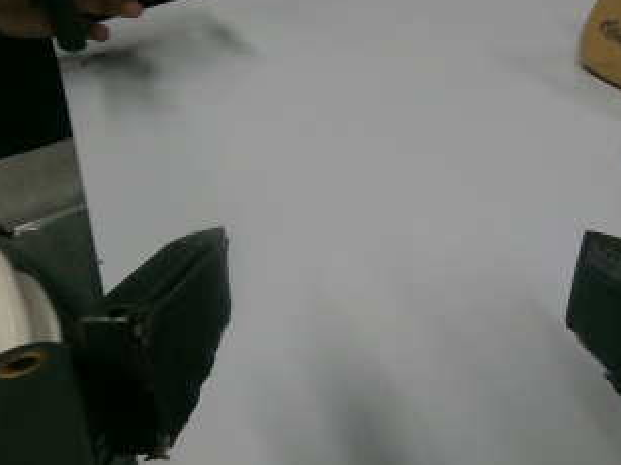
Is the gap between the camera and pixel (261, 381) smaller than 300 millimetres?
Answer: yes
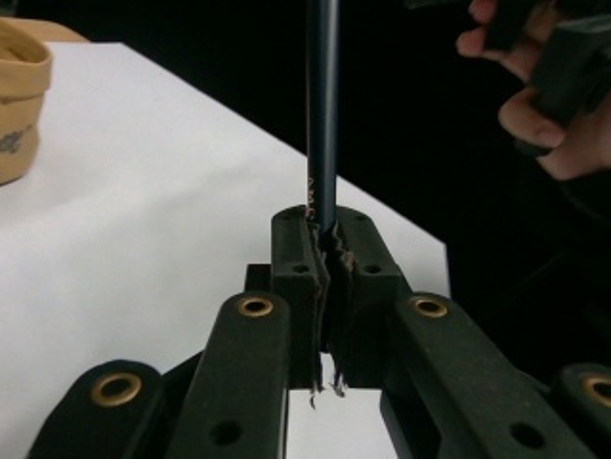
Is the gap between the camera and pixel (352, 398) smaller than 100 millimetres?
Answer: no
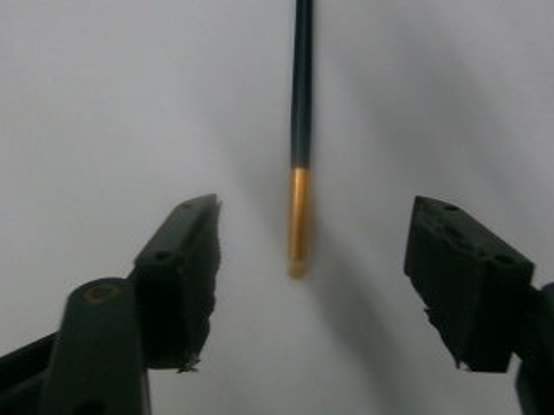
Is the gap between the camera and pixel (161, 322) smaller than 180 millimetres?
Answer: yes
